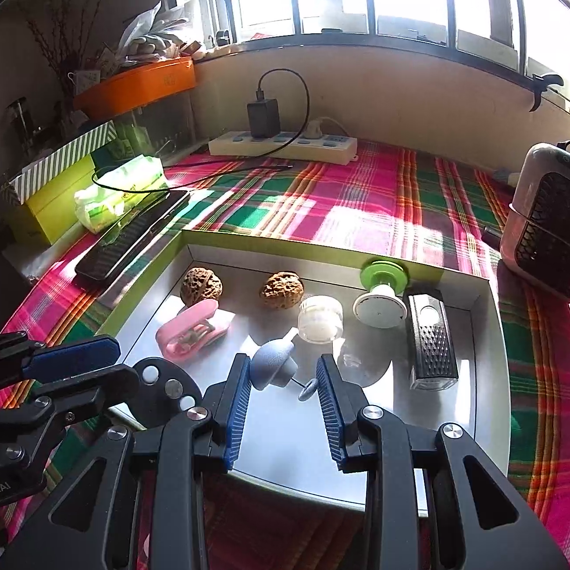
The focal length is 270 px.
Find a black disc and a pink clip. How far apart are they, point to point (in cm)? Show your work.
Black disc: pixel (154, 404), depth ≈ 12.5 cm
Pink clip: pixel (189, 331), depth ≈ 15.7 cm
Offset across the image ≈ 3.8 cm
Depth offset = 15.7 - 12.5 = 3.2 cm
Distance = √(offset across the image² + depth offset²) = √(3.8² + 3.2²) = 5.0 cm
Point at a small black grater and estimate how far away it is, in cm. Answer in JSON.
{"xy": [432, 357], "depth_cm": 12.9}
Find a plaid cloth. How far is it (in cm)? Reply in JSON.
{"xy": [400, 202], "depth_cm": 27.7}
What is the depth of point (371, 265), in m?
0.168
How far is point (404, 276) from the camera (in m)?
0.163
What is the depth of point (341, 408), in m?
0.080
